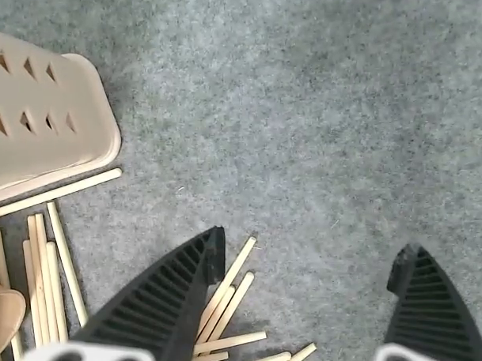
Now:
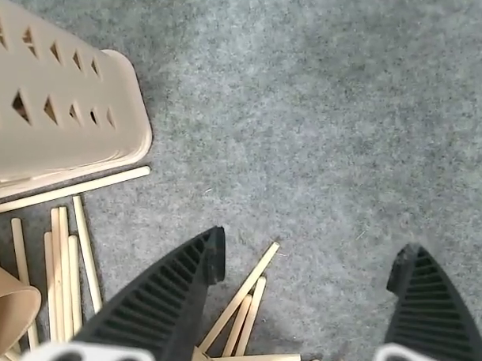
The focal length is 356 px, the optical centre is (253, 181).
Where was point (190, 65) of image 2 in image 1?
[153, 63]
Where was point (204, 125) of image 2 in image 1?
[172, 124]
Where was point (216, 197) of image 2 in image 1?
[189, 195]
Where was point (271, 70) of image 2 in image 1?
[235, 64]
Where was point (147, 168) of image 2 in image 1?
[119, 170]
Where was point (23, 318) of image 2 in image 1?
[9, 325]
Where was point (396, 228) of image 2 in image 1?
[369, 215]
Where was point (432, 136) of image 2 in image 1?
[400, 120]
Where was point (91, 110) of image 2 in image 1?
[46, 118]
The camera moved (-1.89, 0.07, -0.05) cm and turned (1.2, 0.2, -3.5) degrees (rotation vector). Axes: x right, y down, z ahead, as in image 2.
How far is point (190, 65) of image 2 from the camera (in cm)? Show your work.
Same point in image 1: (153, 63)
Lens distortion: small
With the camera's turn undone = (153, 63) rotated by (-1.2, -0.2, 3.5) degrees = (159, 65)
Disparity in x = 159 - 190 = -31 px
Pixels from centre = 159 - 253 = -94 px
Depth = (focal length * move right - pixels from centre * move ahead) / disparity = (356 * (-1.89) - (-94) * (-0.05)) / (-31) = (-672.84 - 4.7) / (-31) = -677.54 / (-31) = 21.9 cm
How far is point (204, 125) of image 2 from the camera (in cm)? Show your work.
Same point in image 1: (172, 124)
Lens distortion: small
With the camera's turn undone = (172, 124) rotated by (-1.2, -0.2, 3.5) degrees = (174, 127)
Disparity in x = 174 - 204 = -30 px
Pixels from centre = 174 - 253 = -79 px
Depth = (focal length * move right - pixels from centre * move ahead) / disparity = (356 * (-1.89) - (-79) * (-0.05)) / (-30) = (-672.84 - 3.95) / (-30) = -676.79 / (-30) = 22.6 cm
